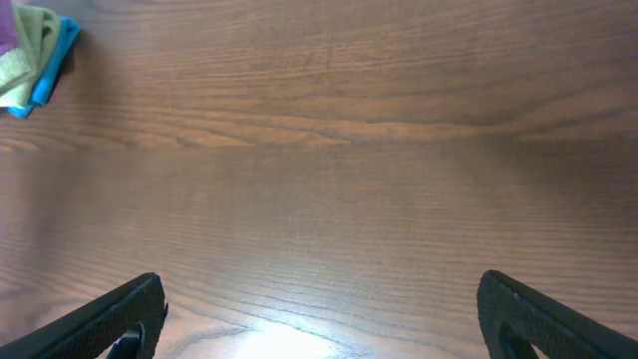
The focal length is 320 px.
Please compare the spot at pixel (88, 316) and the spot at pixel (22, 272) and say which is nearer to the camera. The spot at pixel (88, 316)
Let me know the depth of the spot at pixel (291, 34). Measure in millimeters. About 366 mm
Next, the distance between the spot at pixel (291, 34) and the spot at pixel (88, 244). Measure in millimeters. About 349 mm
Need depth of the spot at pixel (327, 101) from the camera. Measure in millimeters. About 332 mm
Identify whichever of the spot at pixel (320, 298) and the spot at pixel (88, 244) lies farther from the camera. The spot at pixel (88, 244)
